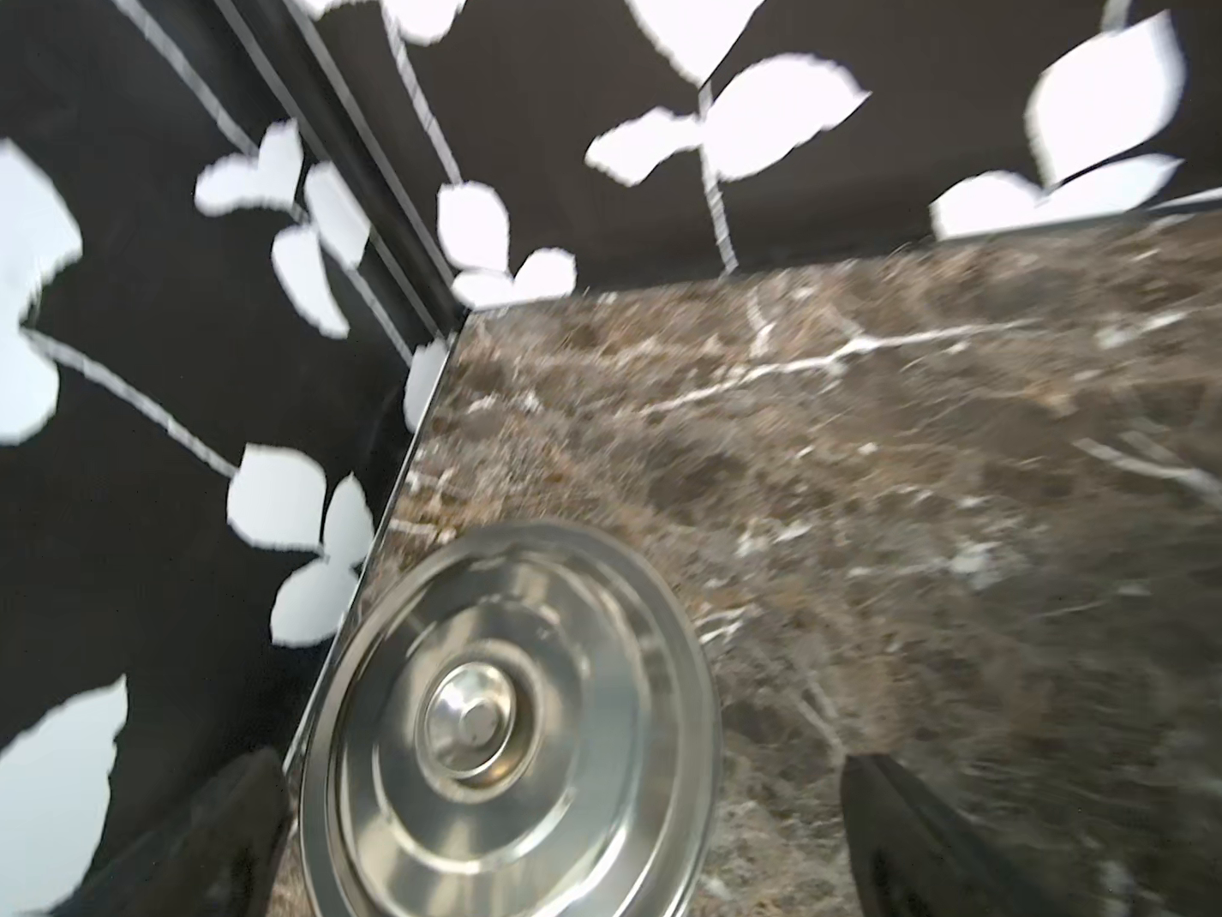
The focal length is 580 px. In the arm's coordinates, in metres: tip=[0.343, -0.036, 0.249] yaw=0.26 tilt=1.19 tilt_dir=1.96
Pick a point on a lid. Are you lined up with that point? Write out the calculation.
Lid: pixel (554, 889)
Going straight down, the gripper lands at: (715, 899)
Gap right in the image ≈ -0.078 m
Gap up in the image ≈ 0.006 m
Image right, in the arm's axes = (cos(yaw), sin(yaw)) = (cos(0.26), sin(0.26)) = (0.966, 0.257)
Image up, in the arm's axes = (-sin(yaw), cos(yaw)) = (-0.257, 0.966)
Move = gap right × image right + gap up × image up = -0.078 × (0.966, 0.257) + 0.006 × (-0.257, 0.966) = (-0.077, -0.014) m
Target = tip + move = (0.343, -0.036) + (-0.077, -0.014) = (0.266, -0.050) m
Length of the move = √((-0.077)² + (-0.014)²) = 0.078 m
Lined up (within 0.02 m)? 0.078 ≥ 0.02, so no
